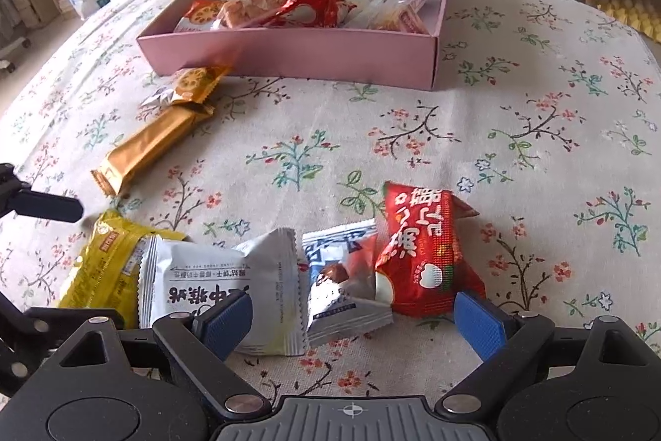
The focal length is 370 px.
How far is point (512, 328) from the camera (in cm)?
9.0
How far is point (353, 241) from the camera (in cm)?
18.1
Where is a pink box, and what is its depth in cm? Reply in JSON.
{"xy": [391, 58], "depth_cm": 23.4}
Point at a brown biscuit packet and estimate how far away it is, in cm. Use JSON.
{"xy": [139, 151], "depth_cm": 22.9}
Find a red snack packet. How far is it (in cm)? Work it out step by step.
Position in the image: (421, 270)
Endpoints: (426, 316), (440, 189)
Size in the image = √((440 - 426)² + (316 - 189)²) = 128 px
True size ≈ 5.7 cm
Depth = focal length · true size / size in the image = 370 · 5.7 / 128 = 16.5 cm
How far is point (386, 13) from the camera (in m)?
0.25
